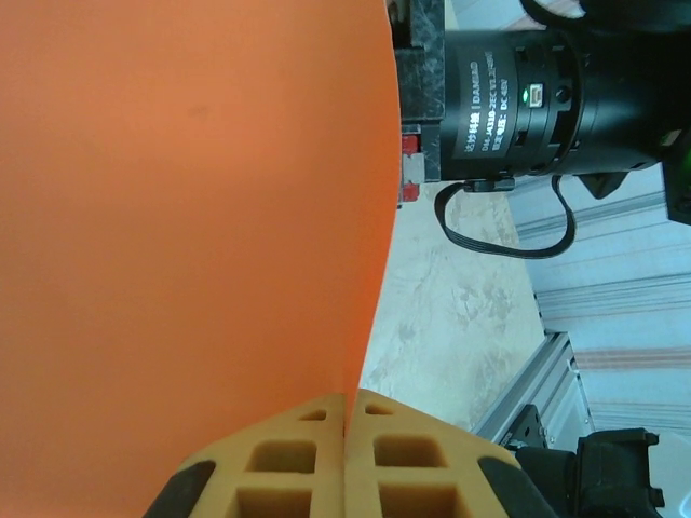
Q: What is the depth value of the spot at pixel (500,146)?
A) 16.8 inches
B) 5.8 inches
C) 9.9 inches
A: B
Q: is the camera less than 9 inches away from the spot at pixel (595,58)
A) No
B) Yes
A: B
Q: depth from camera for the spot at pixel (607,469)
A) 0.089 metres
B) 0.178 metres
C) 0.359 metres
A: C
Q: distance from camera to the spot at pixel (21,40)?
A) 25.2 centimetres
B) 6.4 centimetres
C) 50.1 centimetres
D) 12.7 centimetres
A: D
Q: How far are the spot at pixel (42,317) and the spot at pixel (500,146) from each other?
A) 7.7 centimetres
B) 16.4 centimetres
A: B
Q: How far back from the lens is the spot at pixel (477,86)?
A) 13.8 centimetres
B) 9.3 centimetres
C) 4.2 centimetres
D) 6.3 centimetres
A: A
